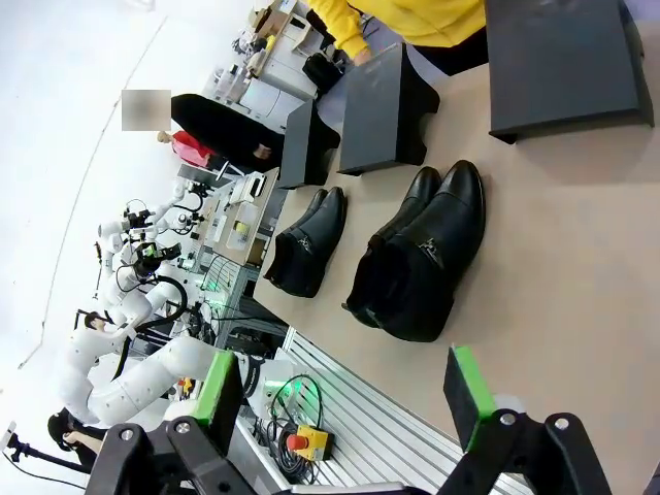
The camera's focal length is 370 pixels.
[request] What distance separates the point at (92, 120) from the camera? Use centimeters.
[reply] It's about 370.0 centimeters away.
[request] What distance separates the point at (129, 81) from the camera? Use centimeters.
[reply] It's about 377.3 centimeters away.
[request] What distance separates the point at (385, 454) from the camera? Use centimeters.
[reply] It's about 67.6 centimeters away.
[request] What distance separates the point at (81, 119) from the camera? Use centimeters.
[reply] It's about 363.4 centimeters away.
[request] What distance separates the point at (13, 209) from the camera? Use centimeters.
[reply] It's about 347.0 centimeters away.
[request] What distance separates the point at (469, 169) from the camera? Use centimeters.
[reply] It's about 49.7 centimeters away.
